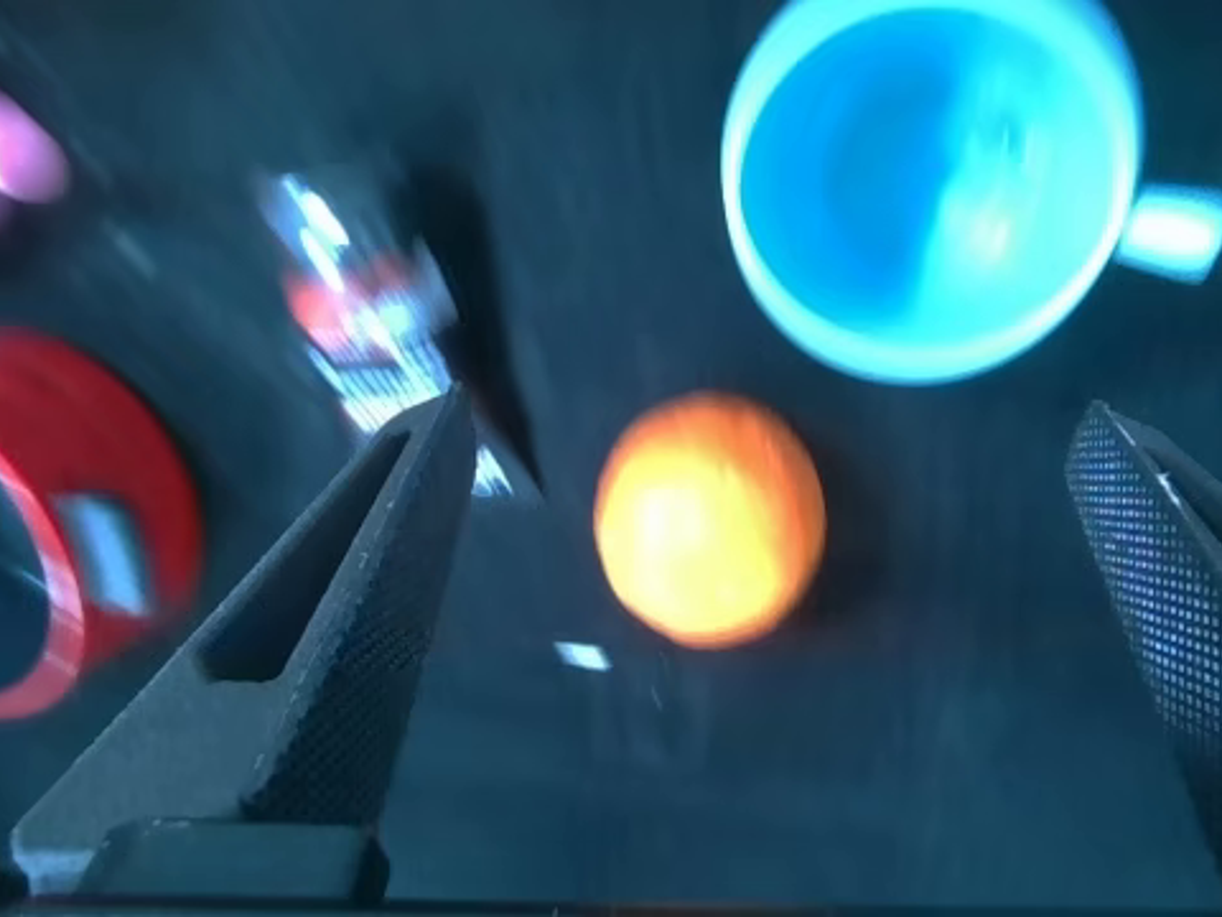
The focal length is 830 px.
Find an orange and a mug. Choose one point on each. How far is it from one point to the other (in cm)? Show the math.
Orange: at (709, 515), depth ~ 23.2 cm
Mug: at (940, 177), depth ~ 24.6 cm
Offset across the image ~ 12.1 cm
Depth offset = 24.6 - 23.2 = 1.4 cm
Straight-line distance = sqrt(offset across the image**2 + depth offset**2) = sqrt(12.1**2 + 1.4**2) = 12.2 cm
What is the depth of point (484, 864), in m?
0.40
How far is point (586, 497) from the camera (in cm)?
31.6
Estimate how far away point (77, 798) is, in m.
0.07
